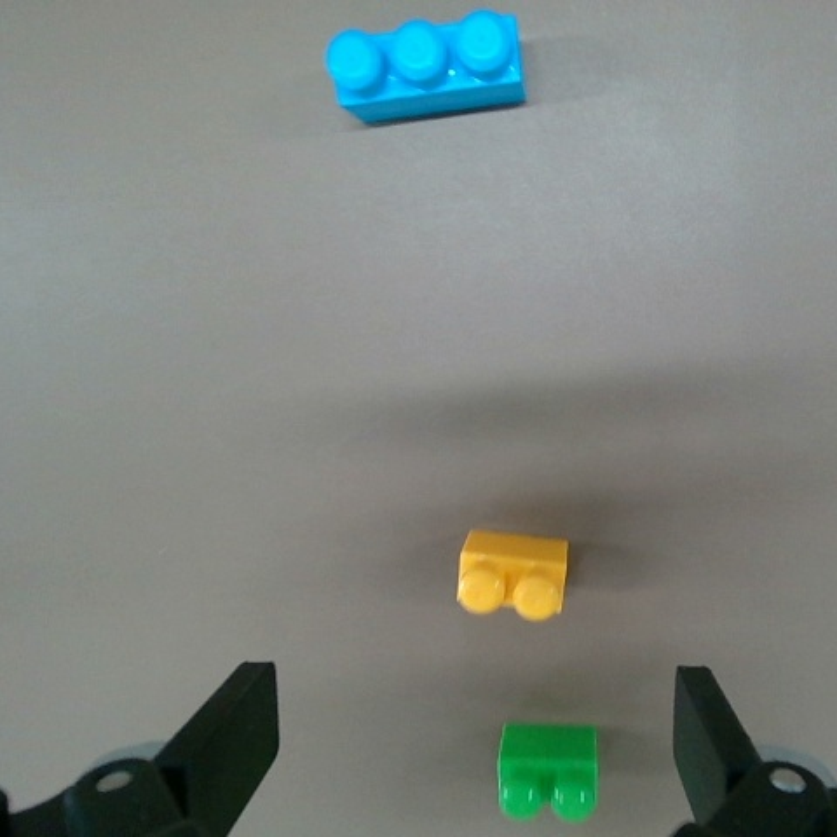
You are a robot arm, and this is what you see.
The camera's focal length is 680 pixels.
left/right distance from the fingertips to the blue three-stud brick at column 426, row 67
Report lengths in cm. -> 3.6 cm to the left
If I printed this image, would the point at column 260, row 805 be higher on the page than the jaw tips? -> no
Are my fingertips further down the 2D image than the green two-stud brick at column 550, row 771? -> no
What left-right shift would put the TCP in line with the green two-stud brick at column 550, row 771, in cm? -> 2.8 cm to the right
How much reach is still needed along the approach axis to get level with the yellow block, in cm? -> about 22.6 cm
